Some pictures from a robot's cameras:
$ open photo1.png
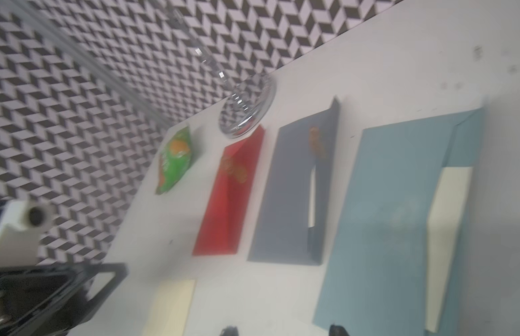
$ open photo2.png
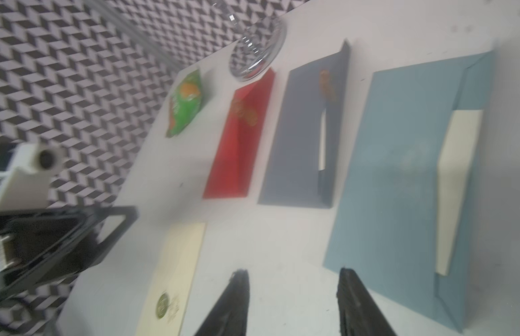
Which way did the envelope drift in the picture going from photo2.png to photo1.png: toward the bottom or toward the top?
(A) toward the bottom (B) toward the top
(A) toward the bottom
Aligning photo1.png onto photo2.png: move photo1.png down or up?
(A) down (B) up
(B) up
